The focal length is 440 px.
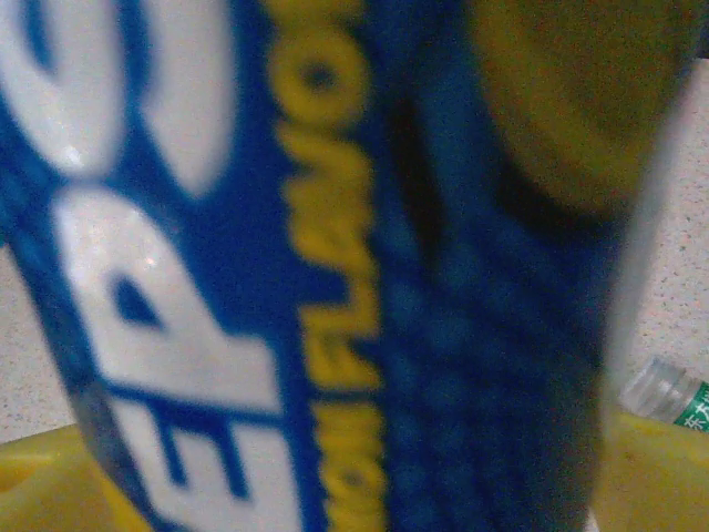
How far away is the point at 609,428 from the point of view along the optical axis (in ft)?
0.27

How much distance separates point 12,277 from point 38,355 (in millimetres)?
132

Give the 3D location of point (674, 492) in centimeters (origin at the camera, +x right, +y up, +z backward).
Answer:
(4.8, -3.3, -6.4)

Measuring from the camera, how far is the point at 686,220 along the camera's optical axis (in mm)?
358

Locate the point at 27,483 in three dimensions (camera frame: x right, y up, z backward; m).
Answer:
(-0.048, -0.031, -0.063)

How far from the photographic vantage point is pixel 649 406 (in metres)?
0.26

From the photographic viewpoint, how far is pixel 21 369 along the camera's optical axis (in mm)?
423

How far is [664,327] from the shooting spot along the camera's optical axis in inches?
12.48

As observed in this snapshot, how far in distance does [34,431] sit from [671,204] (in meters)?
0.59

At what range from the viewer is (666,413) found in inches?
9.86

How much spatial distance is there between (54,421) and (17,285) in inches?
7.79

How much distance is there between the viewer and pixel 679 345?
30.8 centimetres

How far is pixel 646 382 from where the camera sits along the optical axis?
0.847 ft

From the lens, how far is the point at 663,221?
36.2cm

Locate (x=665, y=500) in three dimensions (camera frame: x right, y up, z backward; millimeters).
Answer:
(48, -35, -66)

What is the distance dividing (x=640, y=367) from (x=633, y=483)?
0.23 metres

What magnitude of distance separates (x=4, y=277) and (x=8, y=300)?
40 millimetres
